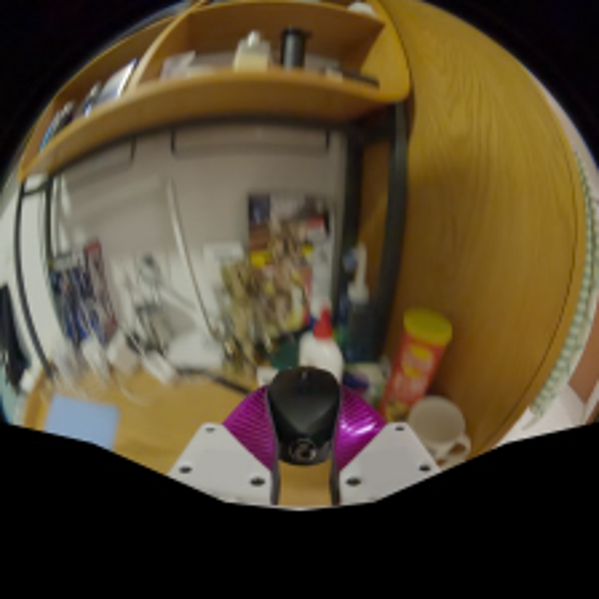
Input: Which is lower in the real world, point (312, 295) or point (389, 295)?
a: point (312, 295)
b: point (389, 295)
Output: a: point (312, 295)
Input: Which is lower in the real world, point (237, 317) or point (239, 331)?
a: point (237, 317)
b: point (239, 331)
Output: b: point (239, 331)
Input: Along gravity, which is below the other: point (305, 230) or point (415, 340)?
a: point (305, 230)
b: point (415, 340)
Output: b: point (415, 340)
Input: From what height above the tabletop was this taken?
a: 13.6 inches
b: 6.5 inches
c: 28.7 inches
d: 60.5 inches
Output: a: 13.6 inches
